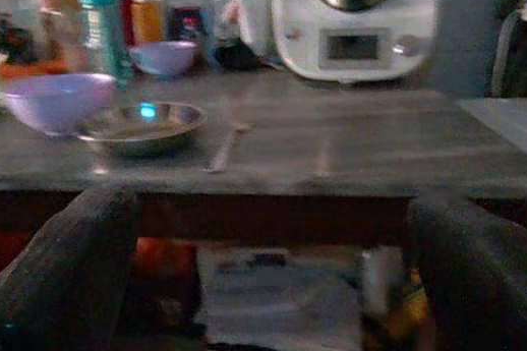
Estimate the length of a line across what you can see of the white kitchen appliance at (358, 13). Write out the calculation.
Physical size ≈ 28.8 cm
Endpoints: (273, 13), (437, 13)
Size in pixels = 437 − 273 = 164 px
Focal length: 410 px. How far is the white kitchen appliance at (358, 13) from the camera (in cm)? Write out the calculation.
Depth = focal length × physical size / size in pixels = 410 × 28.8 / 164 = 72.0 cm
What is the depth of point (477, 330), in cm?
7.2
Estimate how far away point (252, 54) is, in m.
0.908
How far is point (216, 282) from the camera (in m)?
0.938
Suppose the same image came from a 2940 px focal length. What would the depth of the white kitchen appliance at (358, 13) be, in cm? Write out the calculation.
Depth = focal length × physical size / size in pixels = 2940 × 28.8 / 164 = 516.3 cm
